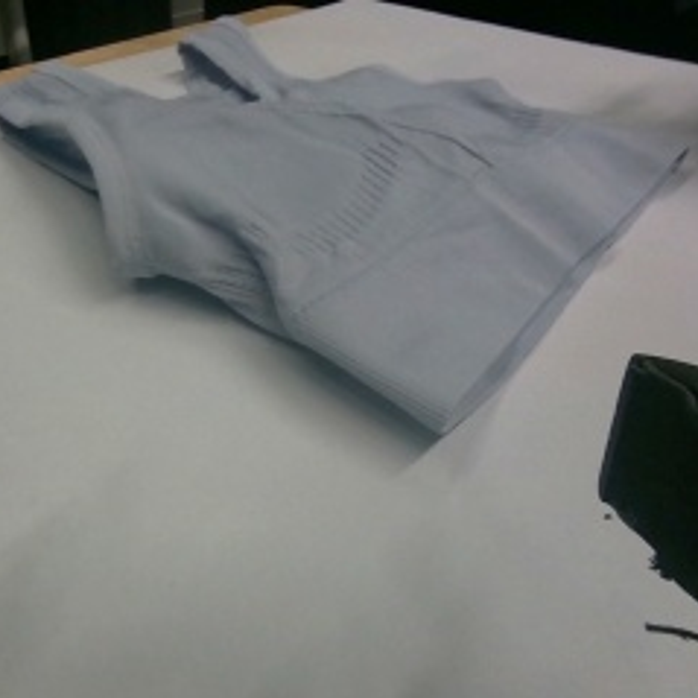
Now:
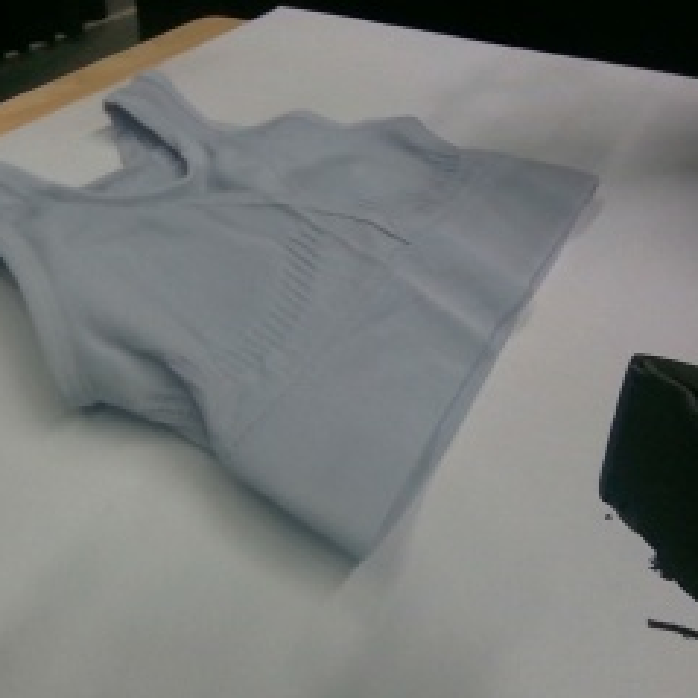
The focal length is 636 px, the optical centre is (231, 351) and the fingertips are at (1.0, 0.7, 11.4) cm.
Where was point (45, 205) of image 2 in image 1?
[116, 99]
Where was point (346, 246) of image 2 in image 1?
[426, 160]
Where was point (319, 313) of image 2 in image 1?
[396, 215]
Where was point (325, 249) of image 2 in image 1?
[404, 160]
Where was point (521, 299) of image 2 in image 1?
[606, 239]
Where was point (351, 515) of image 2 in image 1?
[429, 384]
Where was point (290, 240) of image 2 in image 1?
[368, 150]
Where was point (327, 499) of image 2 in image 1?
[403, 368]
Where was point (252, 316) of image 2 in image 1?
[325, 208]
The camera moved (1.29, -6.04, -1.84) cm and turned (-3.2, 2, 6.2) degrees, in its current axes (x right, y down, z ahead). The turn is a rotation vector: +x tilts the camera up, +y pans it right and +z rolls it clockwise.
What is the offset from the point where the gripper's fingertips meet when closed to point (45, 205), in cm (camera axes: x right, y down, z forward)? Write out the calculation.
In image 1: (116, 99)
Lens distortion: small
With the camera's turn undone = (116, 99) rotated by (3.2, -2, -6.2) degrees = (60, 71)
Parallax in y = 71 - 205 = -134 px
Pixels from centre = 71 - 351 = -280 px
Depth = (focal length * move down - pixels from centre * move ahead) / parallax = (636 * (-6.04) - (-280) * (-1.84)) / (-134) = (-3841.44 - 515.2) / (-134) = -4356.64 / (-134) = 32.5 cm
Right of the camera = (x - centre x) * depth / focal length = (45 - 231) * 32.5 / 636 = -9.5 cm
Down from the camera = (y - centre y) * depth / focal length = (205 - 351) * 32.5 / 636 = -7.5 cm
Offset = (right, down, depth) - fingertips = (-9.5, -7.5, 32.5) - (1.0, 0.7, 11.4) = (-10.5, -8.2, 21.1) cm
Between the fingers? no
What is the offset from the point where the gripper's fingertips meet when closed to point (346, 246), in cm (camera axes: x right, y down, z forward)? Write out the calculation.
In image 1: (426, 160)
Lens distortion: small
With the camera's turn undone = (426, 160) rotated by (3.2, -2, -6.2) degrees = (382, 104)
Parallax in y = 104 - 246 = -142 px
Pixels from centre = 104 - 351 = -247 px
Depth = (focal length * move down - pixels from centre * move ahead) / parallax = (636 * (-6.04) - (-247) * (-1.84)) / (-142) = (-3841.44 - 454.48) / (-142) = -4295.92 / (-142) = 30.3 cm
Right of the camera = (x - centre x) * depth / focal length = (346 - 231) * 30.3 / 636 = 5.5 cm
Down from the camera = (y - centre y) * depth / focal length = (246 - 351) * 30.3 / 636 = -5.0 cm
Offset = (right, down, depth) - fingertips = (5.5, -5.0, 30.3) - (1.0, 0.7, 11.4) = (4.5, -5.7, 18.9) cm
Between the fingers? no
